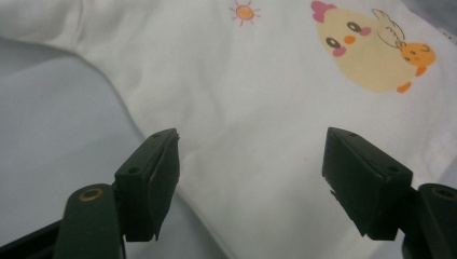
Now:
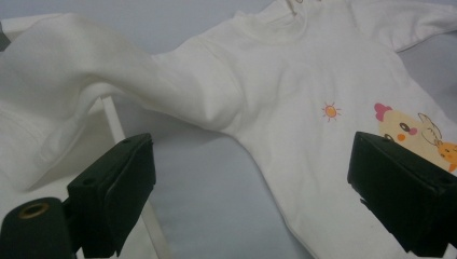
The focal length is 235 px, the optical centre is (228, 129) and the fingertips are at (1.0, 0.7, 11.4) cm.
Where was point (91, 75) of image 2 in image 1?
out of view
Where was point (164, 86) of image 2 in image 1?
out of view
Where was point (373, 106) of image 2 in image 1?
[309, 4]
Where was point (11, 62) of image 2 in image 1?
out of view
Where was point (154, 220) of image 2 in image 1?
out of view
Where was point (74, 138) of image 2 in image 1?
out of view
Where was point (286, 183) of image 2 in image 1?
[163, 111]
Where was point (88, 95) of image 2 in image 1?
out of view
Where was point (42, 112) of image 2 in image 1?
out of view
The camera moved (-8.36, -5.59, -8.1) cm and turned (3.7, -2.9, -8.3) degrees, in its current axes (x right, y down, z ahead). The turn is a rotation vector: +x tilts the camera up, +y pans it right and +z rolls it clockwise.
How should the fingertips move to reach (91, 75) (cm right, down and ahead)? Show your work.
Same point in image 1: out of view, so can't triangulate
Depth by eye ≈ 13.7 cm
Right of the camera = (x - centre x) * depth / focal length = (91 - 228) * 13.7 / 235 = -8.0 cm
Down from the camera = (y - centre y) * depth / focal length = (75 - 129) * 13.7 / 235 = -3.1 cm
Offset = (right, down, depth) - fingertips = (-8.0, -3.1, 13.7) - (1.0, 0.7, 11.4) = (-9.0, -3.8, 2.3) cm
Between the fingers? no
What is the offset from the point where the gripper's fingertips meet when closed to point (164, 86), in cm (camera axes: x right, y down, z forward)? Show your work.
Same point in image 1: out of view, so can't triangulate
Depth by eye ≈ 16.6 cm
Right of the camera = (x - centre x) * depth / focal length = (164 - 228) * 16.6 / 235 = -4.5 cm
Down from the camera = (y - centre y) * depth / focal length = (86 - 129) * 16.6 / 235 = -3.0 cm
Offset = (right, down, depth) - fingertips = (-4.5, -3.0, 16.6) - (1.0, 0.7, 11.4) = (-5.5, -3.7, 5.2) cm
Between the fingers? no
